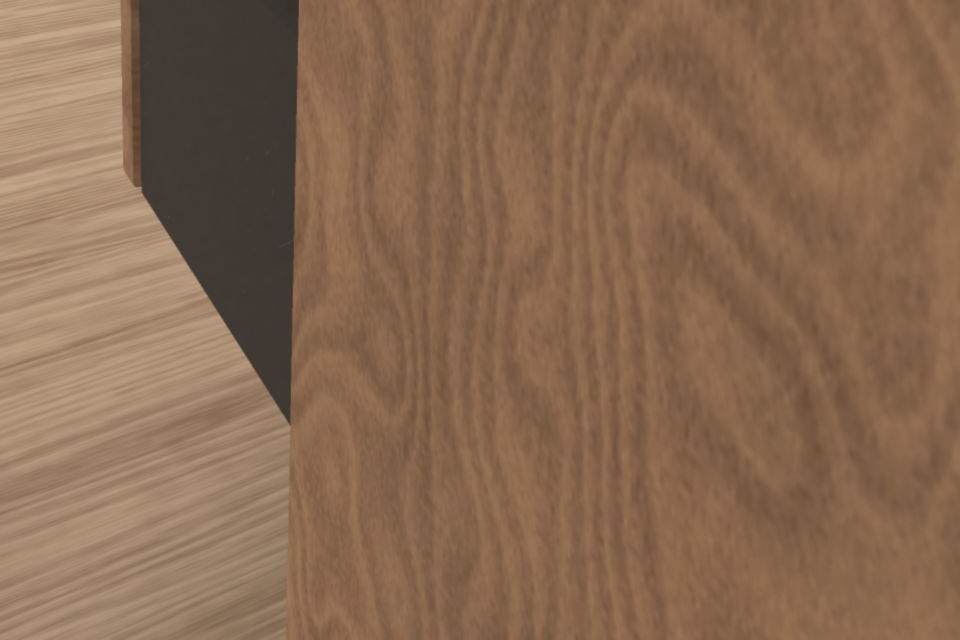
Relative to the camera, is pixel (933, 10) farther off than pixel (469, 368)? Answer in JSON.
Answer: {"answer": false}
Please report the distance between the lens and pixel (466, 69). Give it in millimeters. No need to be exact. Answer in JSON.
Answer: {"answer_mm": 241}
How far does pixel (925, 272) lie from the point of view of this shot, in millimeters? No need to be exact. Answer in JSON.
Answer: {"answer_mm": 153}
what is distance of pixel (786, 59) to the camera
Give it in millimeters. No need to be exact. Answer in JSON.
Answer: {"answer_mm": 169}
